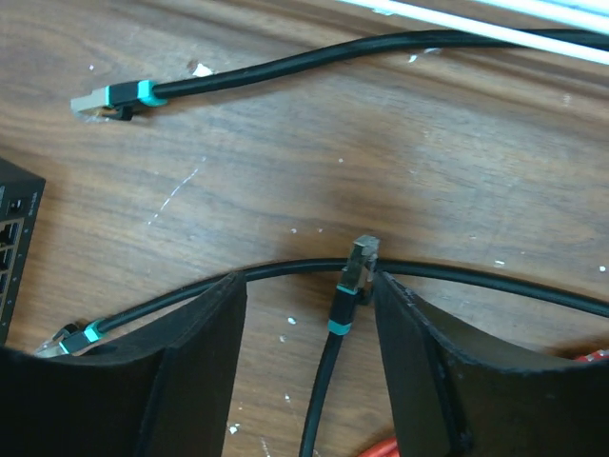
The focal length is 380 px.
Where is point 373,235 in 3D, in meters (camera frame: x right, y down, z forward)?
(0.027, 0.001, 0.166)

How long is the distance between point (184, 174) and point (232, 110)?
0.122 feet

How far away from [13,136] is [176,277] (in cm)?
10.6

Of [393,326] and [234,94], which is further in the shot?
[234,94]

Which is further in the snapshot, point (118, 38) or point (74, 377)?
point (118, 38)

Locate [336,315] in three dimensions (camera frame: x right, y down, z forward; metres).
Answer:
(0.011, 0.036, 0.166)

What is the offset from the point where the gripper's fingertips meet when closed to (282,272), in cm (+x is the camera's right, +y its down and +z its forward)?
(-1.2, 0.0, 2.4)

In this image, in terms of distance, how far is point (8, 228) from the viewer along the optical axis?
0.577 feet

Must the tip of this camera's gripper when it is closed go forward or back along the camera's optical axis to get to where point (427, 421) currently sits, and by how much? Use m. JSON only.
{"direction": "back", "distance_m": 0.068}

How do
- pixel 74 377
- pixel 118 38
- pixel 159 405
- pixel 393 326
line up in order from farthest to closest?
pixel 118 38 → pixel 393 326 → pixel 159 405 → pixel 74 377

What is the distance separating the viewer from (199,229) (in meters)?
0.178

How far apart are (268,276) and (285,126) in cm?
6.8

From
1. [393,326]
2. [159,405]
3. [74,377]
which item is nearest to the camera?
[74,377]

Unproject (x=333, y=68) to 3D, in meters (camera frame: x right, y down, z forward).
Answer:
(0.009, -0.069, 0.154)

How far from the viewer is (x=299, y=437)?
0.194 m

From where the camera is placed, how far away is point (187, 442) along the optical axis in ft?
0.270

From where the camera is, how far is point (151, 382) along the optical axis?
0.063 metres

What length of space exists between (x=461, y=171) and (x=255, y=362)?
0.132 metres

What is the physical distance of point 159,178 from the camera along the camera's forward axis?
175mm

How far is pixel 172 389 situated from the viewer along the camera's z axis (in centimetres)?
7.3

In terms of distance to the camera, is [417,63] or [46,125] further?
[46,125]

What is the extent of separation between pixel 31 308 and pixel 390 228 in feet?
0.644

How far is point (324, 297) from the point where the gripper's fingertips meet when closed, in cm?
2.9

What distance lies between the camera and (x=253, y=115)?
163mm

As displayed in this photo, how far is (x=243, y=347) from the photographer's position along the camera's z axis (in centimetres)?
18.7

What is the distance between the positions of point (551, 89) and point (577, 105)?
0.45 inches

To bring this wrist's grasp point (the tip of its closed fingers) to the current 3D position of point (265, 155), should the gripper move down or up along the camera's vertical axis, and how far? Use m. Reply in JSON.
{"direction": "up", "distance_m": 0.053}
